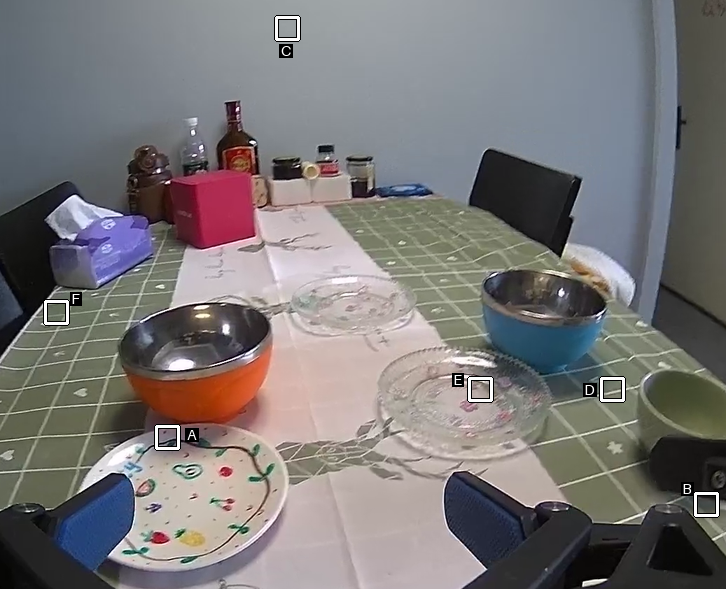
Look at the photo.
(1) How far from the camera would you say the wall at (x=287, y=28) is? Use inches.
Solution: 46.1
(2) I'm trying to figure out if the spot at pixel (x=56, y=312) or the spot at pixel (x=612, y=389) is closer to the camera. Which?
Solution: spot at pixel (x=612, y=389)
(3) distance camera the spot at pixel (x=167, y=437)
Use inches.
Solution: 15.1
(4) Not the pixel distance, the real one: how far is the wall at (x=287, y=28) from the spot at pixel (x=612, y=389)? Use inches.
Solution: 43.6
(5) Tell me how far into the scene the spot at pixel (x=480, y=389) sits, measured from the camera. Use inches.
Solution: 18.4
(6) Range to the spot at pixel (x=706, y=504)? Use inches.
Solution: 12.3
